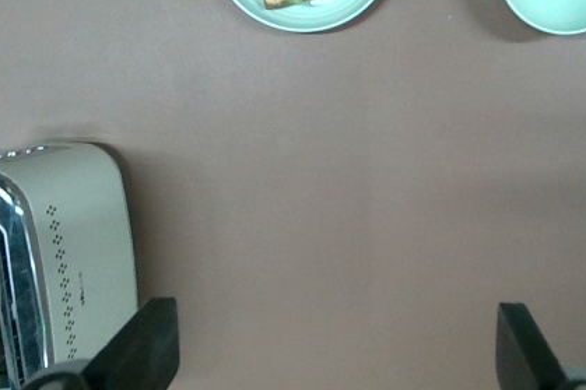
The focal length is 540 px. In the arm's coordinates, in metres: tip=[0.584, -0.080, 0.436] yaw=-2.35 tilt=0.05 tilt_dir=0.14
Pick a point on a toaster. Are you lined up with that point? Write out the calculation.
Toaster: at (24, 227)
Where the gripper would land: (378, 159)
Gap right in the image ≈ -0.286 m
Gap up in the image ≈ -0.029 m
Image right, in the arm's axes = (cos(yaw), sin(yaw)) = (cos(-2.35), sin(-2.35)) = (-0.703, -0.711)
Image up, in the arm's axes = (-sin(yaw), cos(yaw)) = (0.711, -0.703)
Move = gap right × image right + gap up × image up = -0.286 × (-0.703, -0.711) + (-0.029) × (0.711, -0.703) = (0.180, 0.224) m
Goal = tip + move = (0.584, -0.080) + (0.180, 0.224) = (0.764, 0.144) m
Length of the move = √(0.180² + 0.224²) = 0.287 m
Lined up (within 0.02 m)? 0.287 ≥ 0.02, so no
